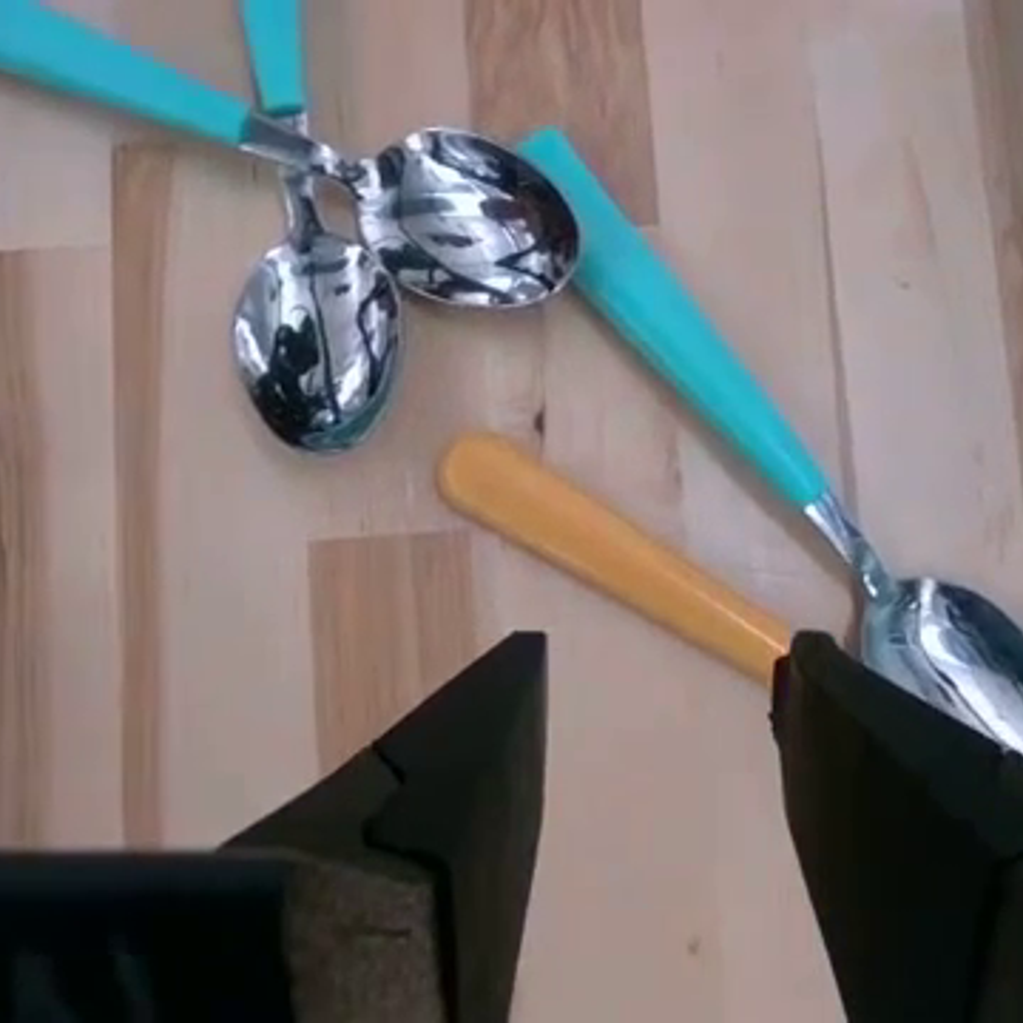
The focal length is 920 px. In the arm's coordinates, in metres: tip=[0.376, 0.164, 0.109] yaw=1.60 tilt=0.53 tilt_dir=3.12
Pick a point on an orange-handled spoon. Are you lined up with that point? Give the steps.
Orange-handled spoon: pixel (606, 569)
Where the gripper would land: (606, 672)
Error right in the picture ≈ 0.000 m
Error up in the picture ≈ 0.024 m
Picture right, in the arm's axes = (cos(yaw), sin(yaw)) = (cos(1.60), sin(1.60)) = (-0.029, 1.000)
Picture up, in the arm's axes = (-sin(yaw), cos(yaw)) = (-1.000, -0.029)
Move = error right * picture right + error up * picture up = 0.000 * (-0.029, 1.000) + 0.024 * (-1.000, -0.029) = (-0.024, -0.001) m
New position = tip + move = (0.376, 0.164) + (-0.024, -0.001) = (0.352, 0.163) m
Distance to move = sqrt((-0.024)^2 + (-0.001)^2) = 0.024 m
Lined up (within 0.02 m)? 0.024 >= 0.02, so no
